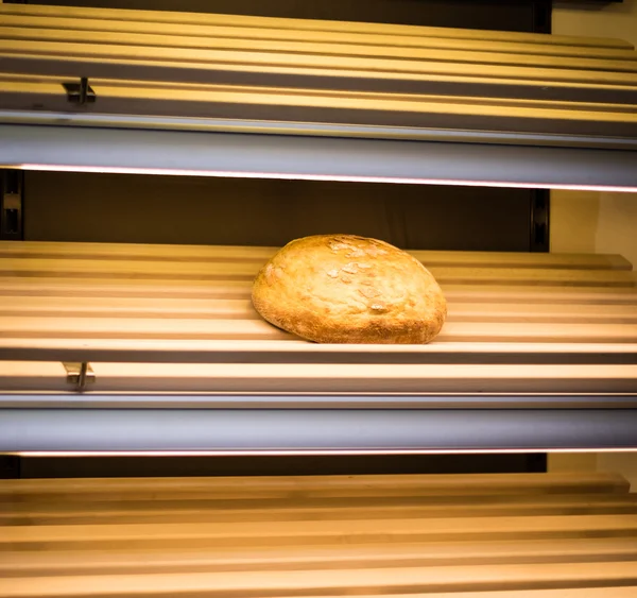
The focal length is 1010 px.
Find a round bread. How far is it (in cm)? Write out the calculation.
Location: (349, 292)
Edge pixels: (256, 279), (445, 305)
Size in the image = √((445 - 256)² + (305 - 279)²) = 191 px
True size ≈ 26.0 cm
Depth = focal length · true size / size in the image = 1010 · 26.0 / 191 = 137.5 cm
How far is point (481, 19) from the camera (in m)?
1.79
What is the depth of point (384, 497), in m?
1.53
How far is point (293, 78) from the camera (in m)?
1.17
